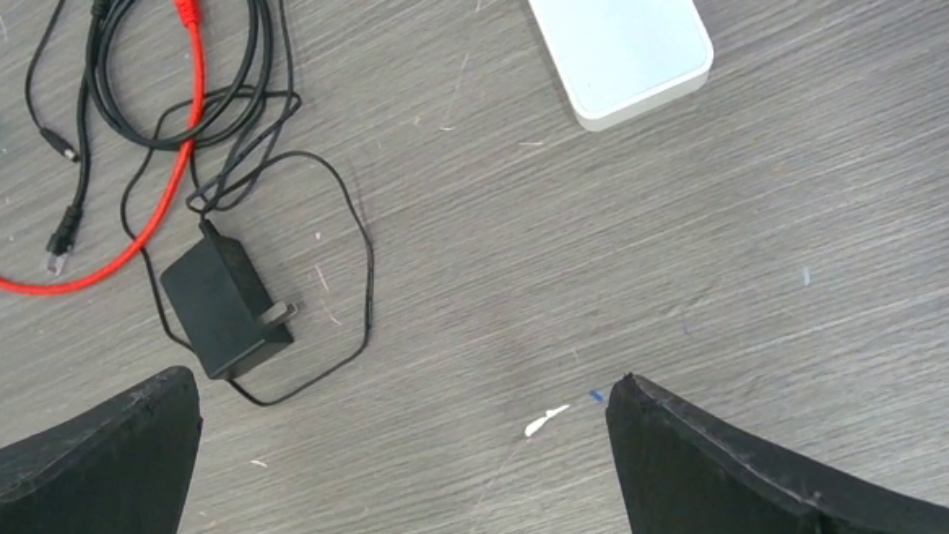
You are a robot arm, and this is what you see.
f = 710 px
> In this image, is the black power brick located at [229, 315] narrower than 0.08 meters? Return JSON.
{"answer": true}
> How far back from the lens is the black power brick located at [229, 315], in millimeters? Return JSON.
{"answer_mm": 387}
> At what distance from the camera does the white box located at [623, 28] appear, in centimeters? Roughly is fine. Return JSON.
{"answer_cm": 34}
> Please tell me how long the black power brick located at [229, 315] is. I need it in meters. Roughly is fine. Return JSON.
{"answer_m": 0.08}
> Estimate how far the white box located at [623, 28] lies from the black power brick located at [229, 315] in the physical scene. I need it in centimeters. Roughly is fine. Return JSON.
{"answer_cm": 25}
